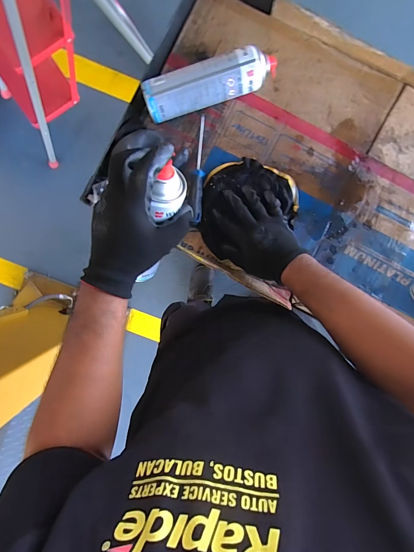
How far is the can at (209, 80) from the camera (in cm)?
51.7
